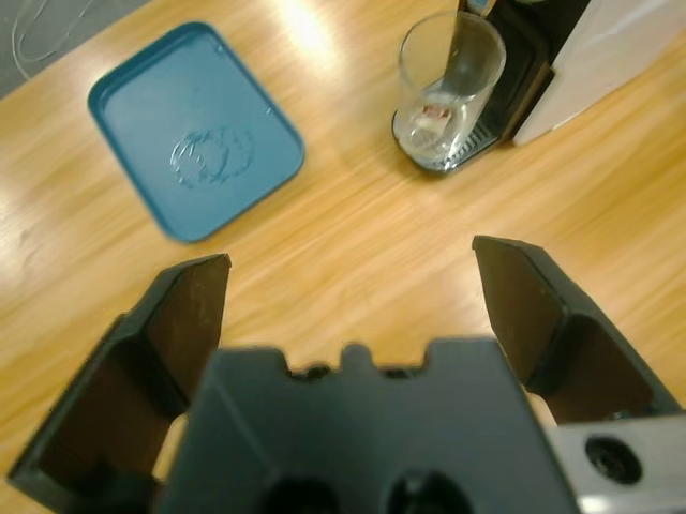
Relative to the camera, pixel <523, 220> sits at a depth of 30.0cm.
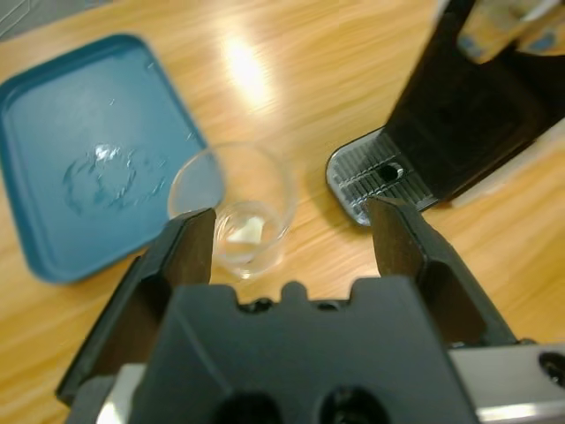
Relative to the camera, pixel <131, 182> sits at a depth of 23.5cm.
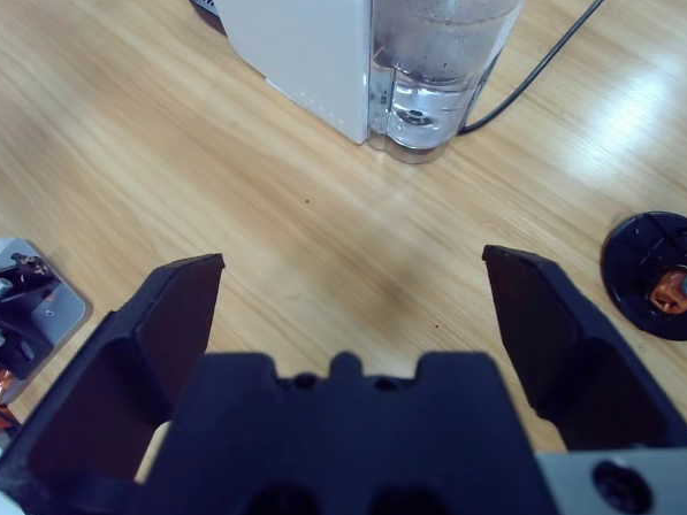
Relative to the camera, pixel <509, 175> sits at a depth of 31.8cm.
